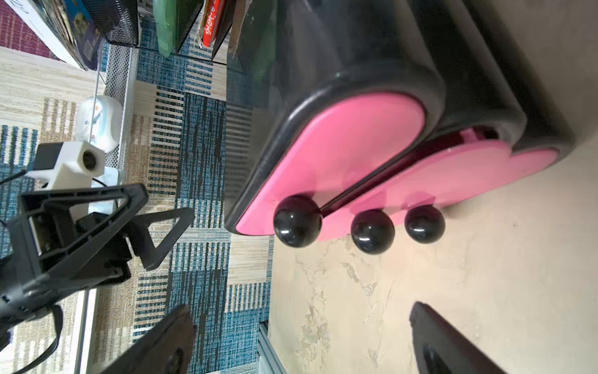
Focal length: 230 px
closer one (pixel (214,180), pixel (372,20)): Pixel (372,20).
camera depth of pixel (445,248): 21.5 centimeters.
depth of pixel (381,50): 7.4 centimeters.
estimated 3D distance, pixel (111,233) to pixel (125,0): 39.5 centimeters.
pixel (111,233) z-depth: 18.1 centimeters.
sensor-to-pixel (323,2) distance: 8.7 centimeters.
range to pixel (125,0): 37.9 centimeters.
